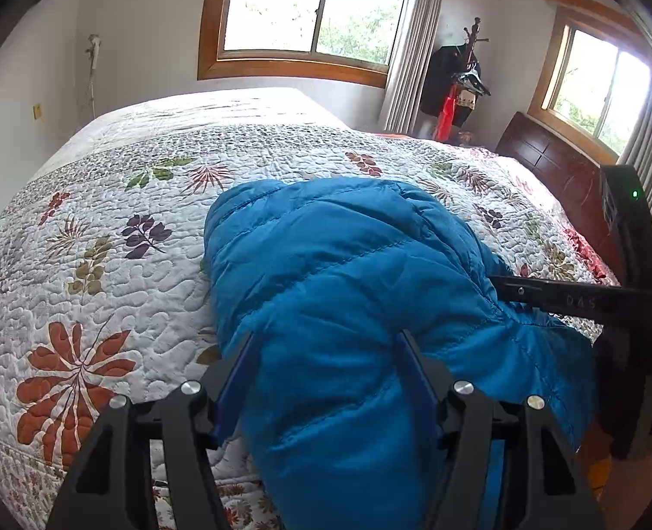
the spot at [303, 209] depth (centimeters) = 16.6
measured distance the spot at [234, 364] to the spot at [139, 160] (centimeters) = 50.7
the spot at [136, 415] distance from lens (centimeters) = 5.9
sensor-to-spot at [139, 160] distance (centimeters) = 39.3
